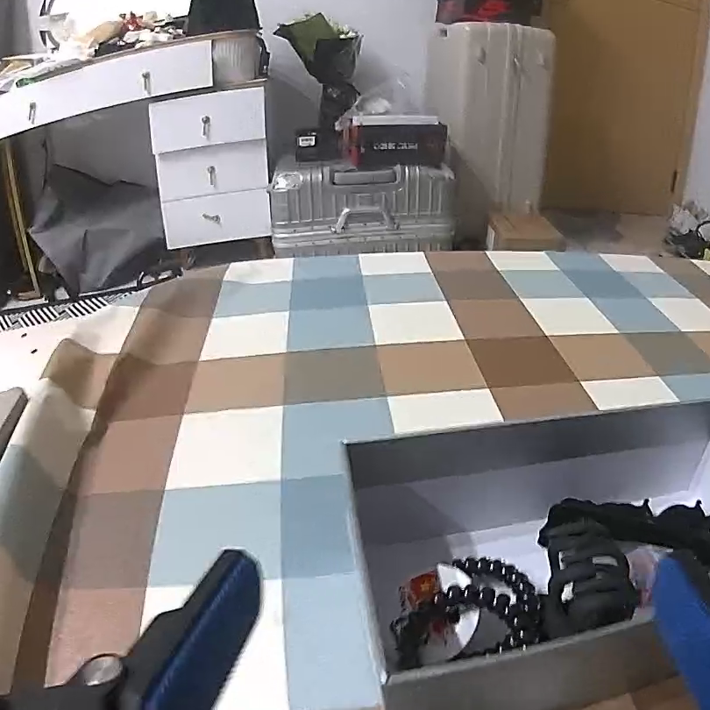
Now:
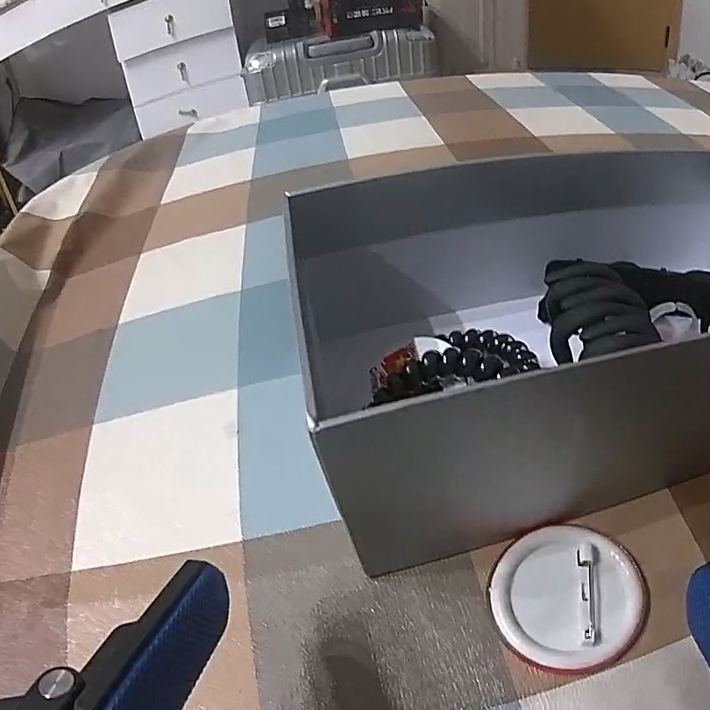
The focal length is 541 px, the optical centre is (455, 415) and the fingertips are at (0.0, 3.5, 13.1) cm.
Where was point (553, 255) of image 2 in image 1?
[556, 495]
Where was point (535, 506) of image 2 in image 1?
out of view
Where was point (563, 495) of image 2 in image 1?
[548, 705]
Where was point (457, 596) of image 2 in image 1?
out of view
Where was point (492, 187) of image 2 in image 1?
[512, 442]
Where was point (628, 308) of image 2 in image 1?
[612, 567]
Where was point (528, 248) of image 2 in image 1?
[536, 483]
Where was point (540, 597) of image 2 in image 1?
out of view
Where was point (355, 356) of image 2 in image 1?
[387, 569]
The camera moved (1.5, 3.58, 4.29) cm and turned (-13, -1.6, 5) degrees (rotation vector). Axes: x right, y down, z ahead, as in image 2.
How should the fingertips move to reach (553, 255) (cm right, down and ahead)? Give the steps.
Match in image 1: (556, 495)
Lens distortion: too large to triangulate
Depth ≈ 19.6 cm
Right of the camera ≈ 3.7 cm
Down from the camera ≈ -6.1 cm
Offset = (right, down, depth) - fingertips = (3.7, -6.1, 19.6) - (0.0, 3.5, 13.1) = (3.7, -9.6, 6.5) cm
Between the fingers? no
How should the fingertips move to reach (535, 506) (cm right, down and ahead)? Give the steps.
Match in image 1: out of view, so can't triangulate
Depth ≈ 13.5 cm
Right of the camera = (x - centre x) · depth / focal length = (535 - 455) · 13.5 / 541 = 2.0 cm
Down from the camera = (y - centre y) · depth / focal length = (506 - 415) · 13.5 / 541 = 2.3 cm
Offset = (right, down, depth) - fingertips = (2.0, 2.3, 13.5) - (0.0, 3.5, 13.1) = (2.0, -1.2, 0.4) cm
Between the fingers? maybe
